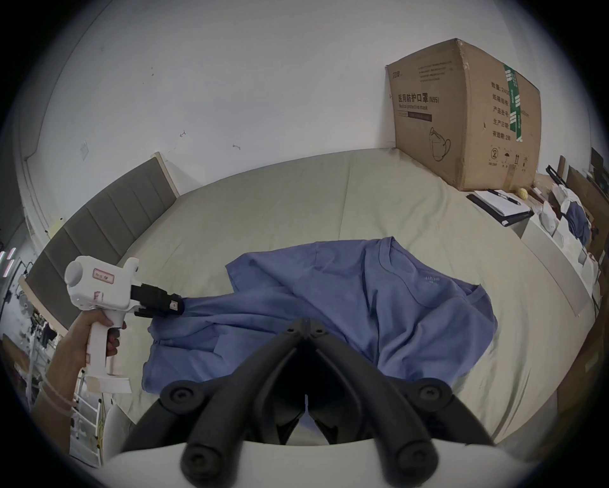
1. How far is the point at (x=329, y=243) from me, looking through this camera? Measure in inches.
Roughly 12.9 in.
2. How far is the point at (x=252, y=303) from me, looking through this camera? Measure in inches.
Roughly 9.9 in.
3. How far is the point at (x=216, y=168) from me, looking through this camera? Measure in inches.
Roughly 39.7 in.
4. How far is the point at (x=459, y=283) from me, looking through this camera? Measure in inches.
Roughly 8.2 in.
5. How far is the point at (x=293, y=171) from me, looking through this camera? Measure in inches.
Roughly 30.1 in.
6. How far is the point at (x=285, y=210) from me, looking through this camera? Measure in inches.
Roughly 19.5 in.
